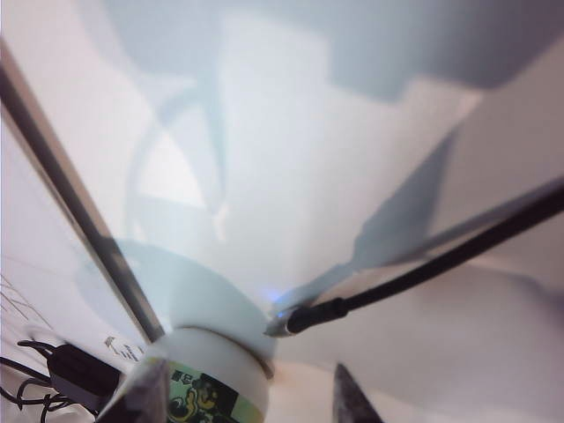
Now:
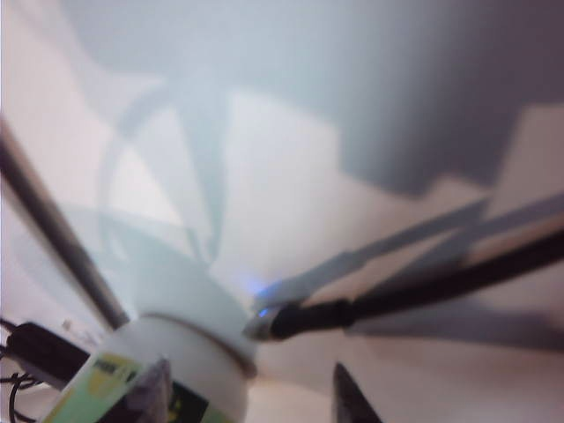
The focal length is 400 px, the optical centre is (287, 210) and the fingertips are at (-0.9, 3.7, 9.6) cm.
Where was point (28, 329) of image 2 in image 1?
[66, 349]
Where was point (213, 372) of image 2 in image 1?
[239, 369]
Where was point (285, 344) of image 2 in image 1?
[299, 336]
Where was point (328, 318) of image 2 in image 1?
[328, 312]
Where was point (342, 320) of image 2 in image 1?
[338, 312]
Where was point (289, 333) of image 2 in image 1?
[301, 328]
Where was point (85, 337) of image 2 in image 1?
[124, 352]
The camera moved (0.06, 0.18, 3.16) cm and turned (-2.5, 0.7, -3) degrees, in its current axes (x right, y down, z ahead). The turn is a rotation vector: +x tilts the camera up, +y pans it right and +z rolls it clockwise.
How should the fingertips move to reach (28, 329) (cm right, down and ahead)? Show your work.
Same point in image 1: (66, 349)
Lens distortion: small
Without the rotation = (66, 349) rotated by (2.5, -0.7, 3) degrees = (56, 319)
Parallax in x = 56 - 28 = 28 px
Pixels from centre = 56 - 287 = -231 px
Depth = (focal length · move right - pixels from centre · move ahead) / parallax = (400 · 0.06 - (-231) · 3.16) / 28 = (24 - (-729.96)) / 28 = 753.96 / 28 = 26.9 cm
Right of the camera = (x - centre x) · depth / focal length = (28 - 287) · 26.9 / 400 = -17.4 cm
Down from the camera = (y - centre y) · depth / focal length = (329 - 210) · 26.9 / 400 = 8.0 cm
Offset = (right, down, depth) - fingertips = (-17.4, 8.0, 26.9) - (-0.9, 3.7, 9.6) = (-16.5, 4.3, 17.3) cm
Would closing now pinch that exact spot? no
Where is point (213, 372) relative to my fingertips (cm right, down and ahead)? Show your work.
Same point in image 1: (239, 369)
Lens distortion: small
Without the rotation = (239, 369) rotated by (2.5, -0.7, 3) degrees = (227, 347)
Parallax in y = 347 - 372 = -25 px
Pixels from centre = 347 - 210 = 137 px
Depth = (focal length · move down - pixels from centre · move ahead) / parallax = (400 · 0.18 - 137 · 3.16) / (-25) = (72 - 432.92) / (-25) = -360.92 / (-25) = 14.4 cm
Right of the camera = (x - centre x) · depth / focal length = (213 - 287) · 14.4 / 400 = -2.7 cm
Down from the camera = (y - centre y) · depth / focal length = (372 - 210) · 14.4 / 400 = 5.8 cm
Offset = (right, down, depth) - fingertips = (-2.7, 5.8, 14.4) - (-0.9, 3.7, 9.6) = (-1.8, 2.1, 4.8) cm
Would closing now pinch that exact spot? no
